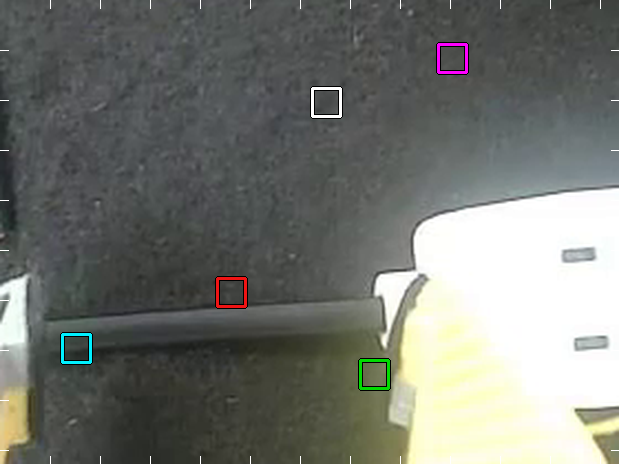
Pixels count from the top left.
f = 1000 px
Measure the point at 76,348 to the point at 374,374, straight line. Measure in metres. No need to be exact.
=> 0.04 metres.
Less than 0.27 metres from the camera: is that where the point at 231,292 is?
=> Yes.
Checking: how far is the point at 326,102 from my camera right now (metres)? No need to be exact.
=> 0.16 metres.
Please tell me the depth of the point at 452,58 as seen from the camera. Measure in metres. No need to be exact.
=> 0.16 metres.
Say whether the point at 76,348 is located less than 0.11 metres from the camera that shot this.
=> No.
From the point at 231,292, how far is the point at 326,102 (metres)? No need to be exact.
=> 0.03 metres.
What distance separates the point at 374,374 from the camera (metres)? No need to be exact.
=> 0.15 metres.
